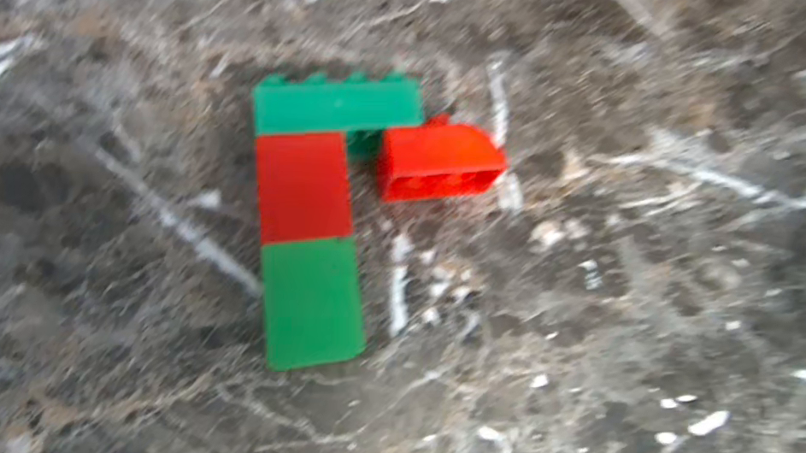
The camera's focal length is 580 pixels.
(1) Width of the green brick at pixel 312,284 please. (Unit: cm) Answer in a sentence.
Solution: A gripper closing on the green brick at pixel 312,284 needs an opening of about 3.2 cm.
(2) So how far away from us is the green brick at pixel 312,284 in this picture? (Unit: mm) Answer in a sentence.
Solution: Relative to the camera, the green brick at pixel 312,284 sits at a depth of 198 mm.
